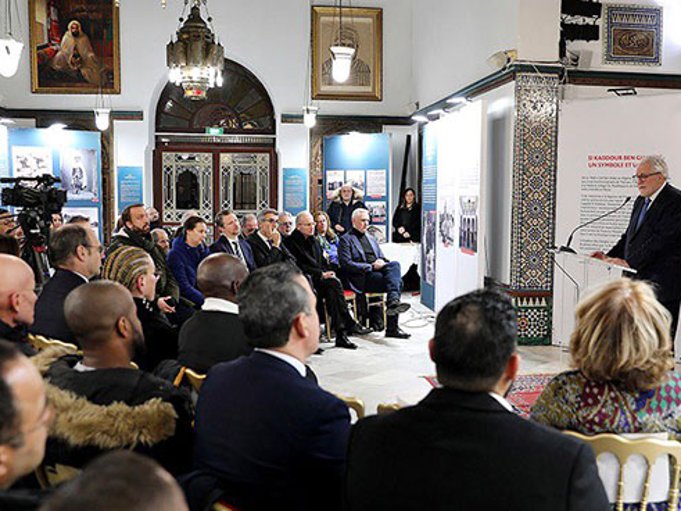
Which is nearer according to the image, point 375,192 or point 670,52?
point 670,52

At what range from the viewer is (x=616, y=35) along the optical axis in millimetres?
7975

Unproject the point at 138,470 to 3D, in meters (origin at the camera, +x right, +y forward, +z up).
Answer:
(-0.29, 1.11, -0.31)

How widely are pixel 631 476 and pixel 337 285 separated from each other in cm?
652

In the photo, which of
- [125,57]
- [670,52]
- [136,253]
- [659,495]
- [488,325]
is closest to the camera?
[488,325]

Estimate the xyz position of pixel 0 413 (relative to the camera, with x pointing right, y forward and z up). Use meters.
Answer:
(-0.62, 1.43, -0.29)

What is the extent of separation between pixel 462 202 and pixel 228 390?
23.5 feet

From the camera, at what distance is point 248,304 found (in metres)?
2.37

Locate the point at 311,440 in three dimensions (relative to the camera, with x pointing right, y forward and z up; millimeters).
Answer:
(-78, 2072, -502)

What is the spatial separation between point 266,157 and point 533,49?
6836 millimetres

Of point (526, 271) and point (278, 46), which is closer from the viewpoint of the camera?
point (526, 271)

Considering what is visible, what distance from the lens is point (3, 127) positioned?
12.7 meters

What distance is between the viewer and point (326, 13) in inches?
524

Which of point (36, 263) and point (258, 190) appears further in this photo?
point (258, 190)

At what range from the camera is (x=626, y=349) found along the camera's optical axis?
85.6 inches

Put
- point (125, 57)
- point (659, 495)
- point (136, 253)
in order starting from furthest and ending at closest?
point (125, 57) → point (136, 253) → point (659, 495)

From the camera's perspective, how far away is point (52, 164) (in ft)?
42.1

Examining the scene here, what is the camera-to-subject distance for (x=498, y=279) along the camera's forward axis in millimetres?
8703

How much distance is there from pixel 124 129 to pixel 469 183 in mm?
7005

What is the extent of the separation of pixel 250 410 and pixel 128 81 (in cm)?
1206

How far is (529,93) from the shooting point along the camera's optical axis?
26.0 feet

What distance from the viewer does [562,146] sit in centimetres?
792

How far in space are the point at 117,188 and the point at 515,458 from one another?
12.4 metres
